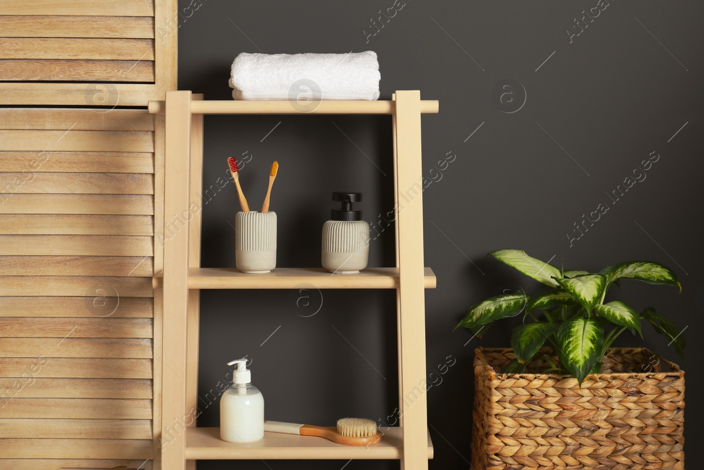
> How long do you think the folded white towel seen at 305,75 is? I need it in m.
Around 0.26 m
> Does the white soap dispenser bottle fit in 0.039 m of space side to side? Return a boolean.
False
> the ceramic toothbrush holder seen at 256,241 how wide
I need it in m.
Around 0.08 m
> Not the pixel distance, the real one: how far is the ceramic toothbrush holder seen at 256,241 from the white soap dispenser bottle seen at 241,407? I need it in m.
Around 0.29 m
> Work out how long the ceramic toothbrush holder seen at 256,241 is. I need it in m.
Around 0.11 m
